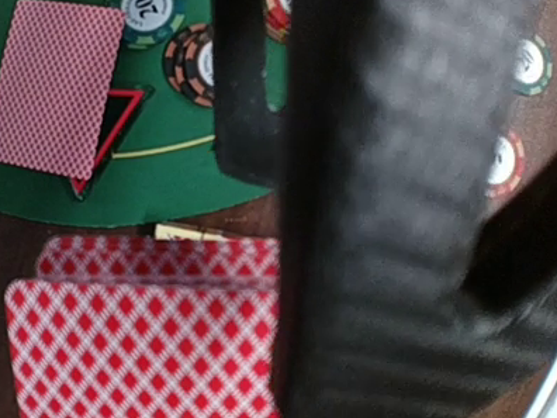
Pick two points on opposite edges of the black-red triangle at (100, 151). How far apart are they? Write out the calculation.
Physical span ≈ 6.1 cm
Edge pixels: (80, 198), (130, 88)
Span in pixels = √((130 − 80)² + (198 − 88)²) = 121 px
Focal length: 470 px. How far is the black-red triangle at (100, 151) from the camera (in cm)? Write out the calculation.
Depth = focal length × physical span / span in pixels = 470 × 6.1 / 121 = 23.7 cm
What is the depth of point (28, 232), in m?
0.25
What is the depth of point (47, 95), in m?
0.23
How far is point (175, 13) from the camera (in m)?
0.22
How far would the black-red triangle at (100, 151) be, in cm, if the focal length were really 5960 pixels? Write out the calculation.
Depth = focal length × physical span / span in pixels = 5960 × 6.1 / 121 = 300.5 cm
